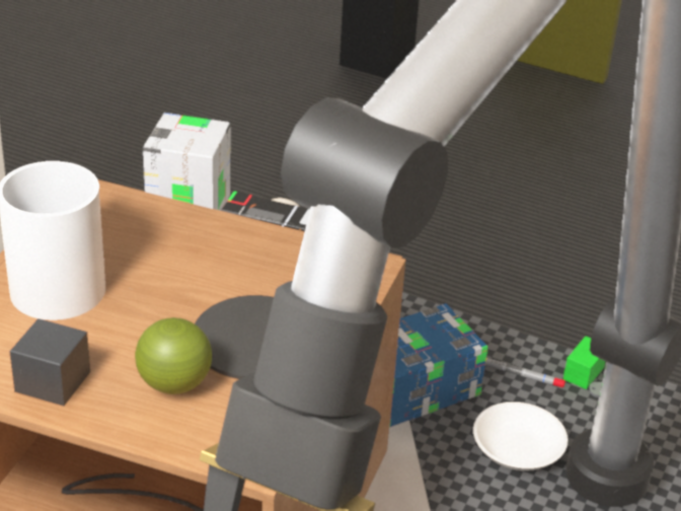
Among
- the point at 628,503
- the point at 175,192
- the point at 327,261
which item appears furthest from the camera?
the point at 175,192

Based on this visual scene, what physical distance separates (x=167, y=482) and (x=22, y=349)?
11.86 inches

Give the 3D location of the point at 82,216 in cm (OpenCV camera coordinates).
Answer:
(-19.7, -3.0, 103.8)

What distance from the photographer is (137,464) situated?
1.26m

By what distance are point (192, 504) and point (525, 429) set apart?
33.8cm

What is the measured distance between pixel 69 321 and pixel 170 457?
6.88 inches

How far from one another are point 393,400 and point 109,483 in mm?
278

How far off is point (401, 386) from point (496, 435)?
0.11m

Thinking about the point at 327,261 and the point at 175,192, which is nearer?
the point at 327,261

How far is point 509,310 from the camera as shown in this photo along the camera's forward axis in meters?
2.94

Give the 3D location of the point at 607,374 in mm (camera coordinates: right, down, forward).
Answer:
(237, 106, 1203)

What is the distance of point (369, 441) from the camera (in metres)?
0.73

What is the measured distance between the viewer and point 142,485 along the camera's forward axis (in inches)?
48.81

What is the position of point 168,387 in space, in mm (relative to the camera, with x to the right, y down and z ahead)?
(-125, 96, 991)

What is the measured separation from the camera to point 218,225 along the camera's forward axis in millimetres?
1195

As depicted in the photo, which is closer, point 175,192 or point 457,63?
point 457,63

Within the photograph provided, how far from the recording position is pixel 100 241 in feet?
3.54

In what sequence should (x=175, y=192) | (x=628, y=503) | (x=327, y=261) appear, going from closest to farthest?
(x=327, y=261), (x=628, y=503), (x=175, y=192)

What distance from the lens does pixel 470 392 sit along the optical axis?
1363 millimetres

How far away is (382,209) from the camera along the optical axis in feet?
2.20

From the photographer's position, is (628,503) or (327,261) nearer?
(327,261)

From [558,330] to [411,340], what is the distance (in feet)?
5.28

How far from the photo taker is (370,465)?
4.070ft
